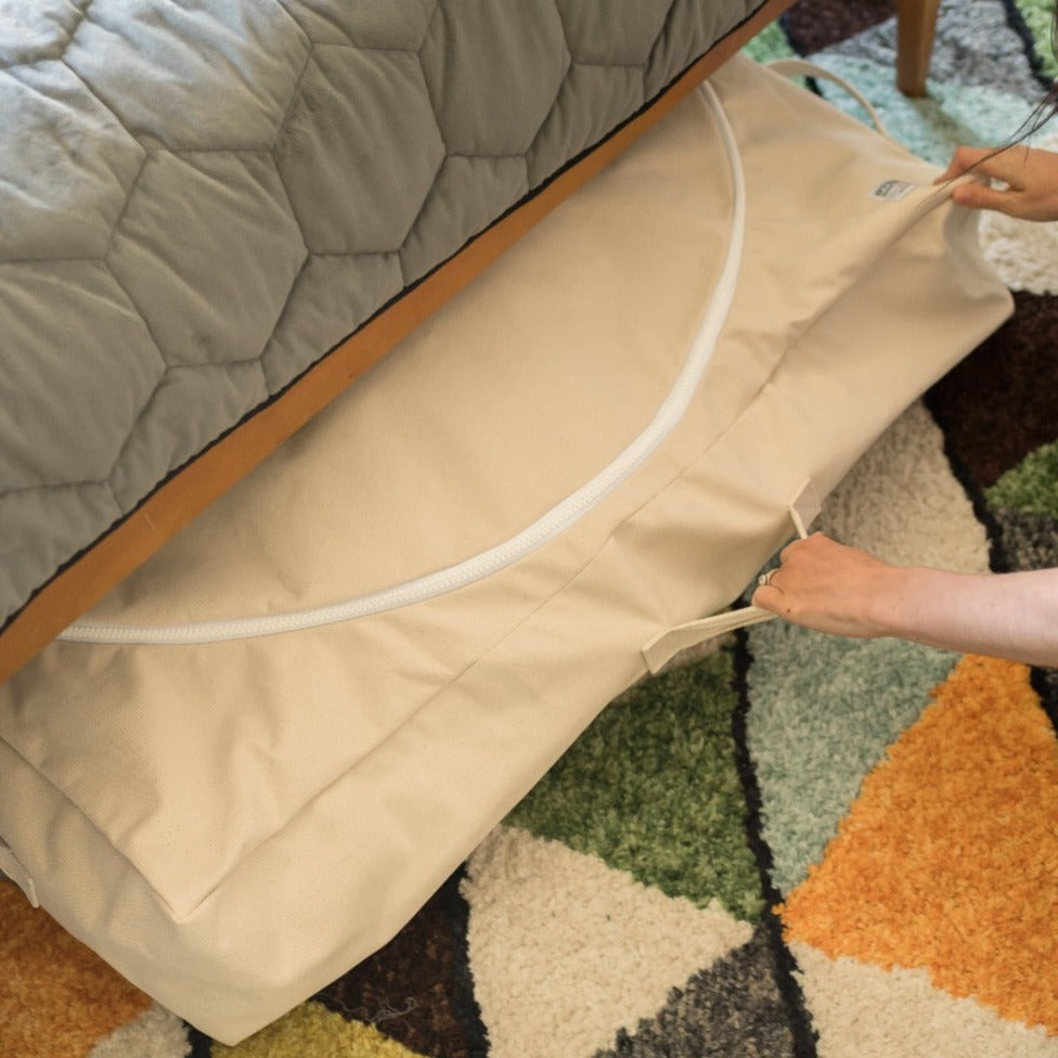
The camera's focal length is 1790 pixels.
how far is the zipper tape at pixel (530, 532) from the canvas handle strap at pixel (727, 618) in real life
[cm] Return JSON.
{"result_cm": 16}
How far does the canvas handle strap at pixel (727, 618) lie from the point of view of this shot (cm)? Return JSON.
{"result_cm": 131}
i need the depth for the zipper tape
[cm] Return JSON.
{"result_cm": 127}
